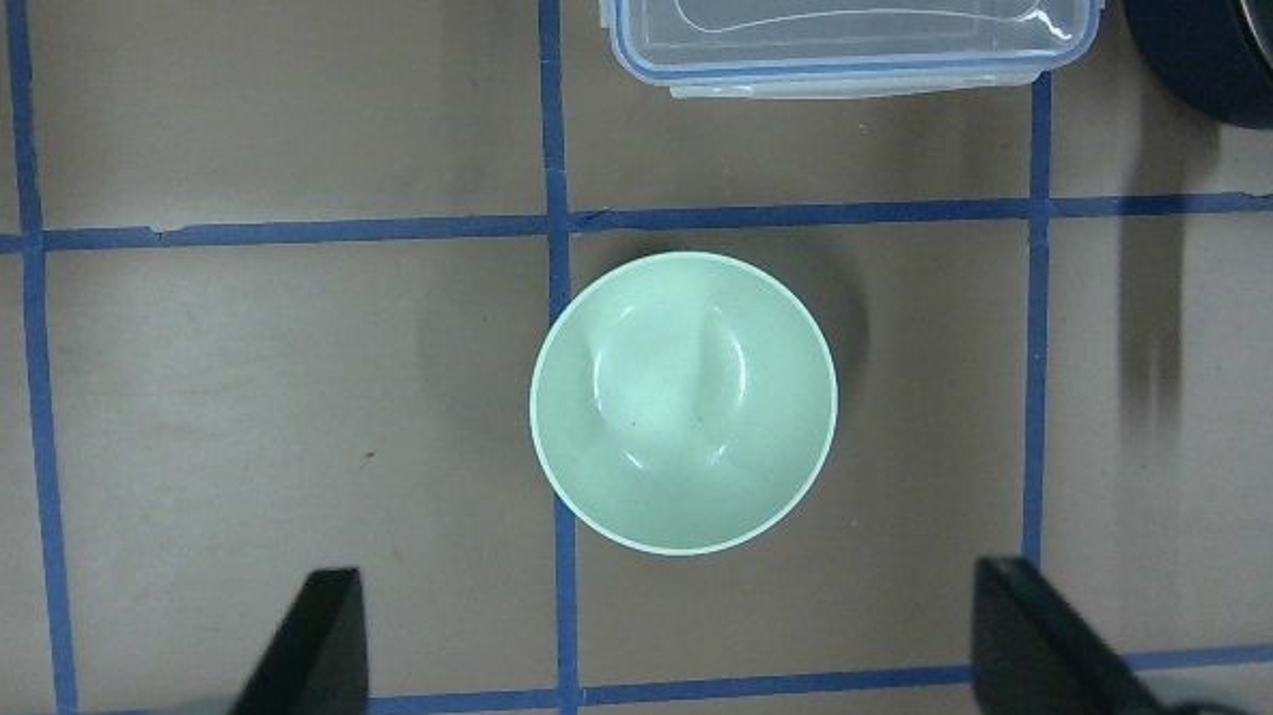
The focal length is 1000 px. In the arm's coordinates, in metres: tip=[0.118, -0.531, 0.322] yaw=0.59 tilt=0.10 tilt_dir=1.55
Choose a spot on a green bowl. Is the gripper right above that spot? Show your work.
Green bowl: at (681, 384)
Where the gripper would land: (580, 332)
Gap right in the picture ≈ 0.050 m
Gap up in the picture ≈ -0.028 m
Picture right, in the arm's axes = (cos(yaw), sin(yaw)) = (cos(0.59), sin(0.59)) = (0.831, 0.556)
Picture up, in the arm's axes = (-sin(yaw), cos(yaw)) = (-0.556, 0.831)
Move = gap right × picture right + gap up × picture up = 0.050 × (0.831, 0.556) + (-0.028) × (-0.556, 0.831) = (0.057, 0.005) m
New position = tip + move = (0.118, -0.531) + (0.057, 0.005) = (0.175, -0.526) m
Length of the move = √(0.057² + 0.005²) = 0.057 m
Lined up (within 0.02 m)? 0.057 ≥ 0.02, so no
